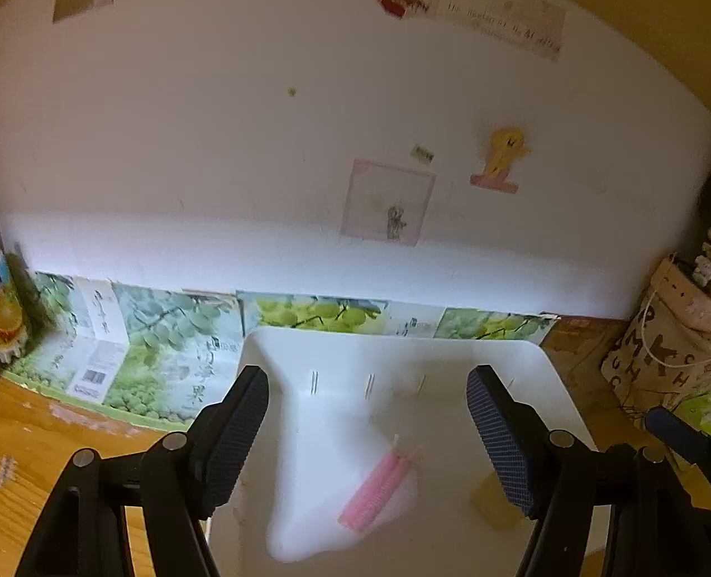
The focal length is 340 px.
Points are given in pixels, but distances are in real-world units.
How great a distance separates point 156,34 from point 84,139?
0.119 meters

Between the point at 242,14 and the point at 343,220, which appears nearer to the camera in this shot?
the point at 242,14

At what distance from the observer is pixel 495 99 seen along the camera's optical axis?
23.7 cm

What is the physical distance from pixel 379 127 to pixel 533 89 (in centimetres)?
14.2

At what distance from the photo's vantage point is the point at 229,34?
0.647 feet

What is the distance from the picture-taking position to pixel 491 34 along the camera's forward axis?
0.671 ft

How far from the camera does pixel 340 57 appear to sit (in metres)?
0.217

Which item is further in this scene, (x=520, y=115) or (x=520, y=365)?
(x=520, y=365)

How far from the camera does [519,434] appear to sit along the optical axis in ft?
0.256

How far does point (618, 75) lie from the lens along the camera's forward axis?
212 millimetres

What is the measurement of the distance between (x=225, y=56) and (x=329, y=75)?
0.085 m

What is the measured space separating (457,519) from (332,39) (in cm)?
41.5

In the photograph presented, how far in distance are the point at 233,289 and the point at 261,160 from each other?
132 millimetres

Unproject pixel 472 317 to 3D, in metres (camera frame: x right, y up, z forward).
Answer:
(0.128, -0.032, 0.361)

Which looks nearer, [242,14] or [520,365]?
[242,14]

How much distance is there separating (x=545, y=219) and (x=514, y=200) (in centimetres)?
4.5

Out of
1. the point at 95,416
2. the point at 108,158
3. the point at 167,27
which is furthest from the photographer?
the point at 95,416

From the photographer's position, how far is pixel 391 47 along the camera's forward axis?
0.213 m

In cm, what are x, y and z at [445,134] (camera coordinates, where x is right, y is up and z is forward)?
(7.4, 12.7, 25.5)

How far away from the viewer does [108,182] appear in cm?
25.1

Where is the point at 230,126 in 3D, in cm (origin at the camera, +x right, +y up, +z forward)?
(-10.1, 12.9, 24.0)

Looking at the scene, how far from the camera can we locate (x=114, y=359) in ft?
1.102

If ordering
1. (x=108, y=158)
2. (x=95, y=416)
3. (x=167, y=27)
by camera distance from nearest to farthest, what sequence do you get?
(x=167, y=27)
(x=108, y=158)
(x=95, y=416)
